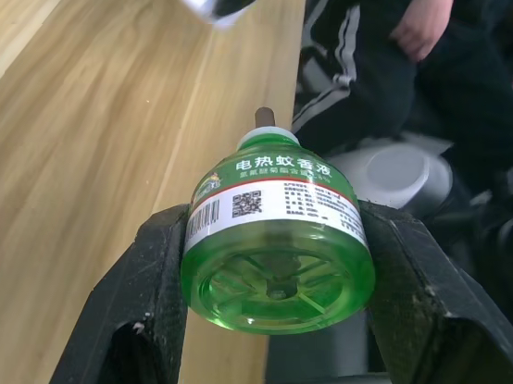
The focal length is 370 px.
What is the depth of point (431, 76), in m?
0.874
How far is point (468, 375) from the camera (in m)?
0.058
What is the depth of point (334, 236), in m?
0.069
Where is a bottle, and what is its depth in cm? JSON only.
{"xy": [277, 261], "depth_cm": 7.2}
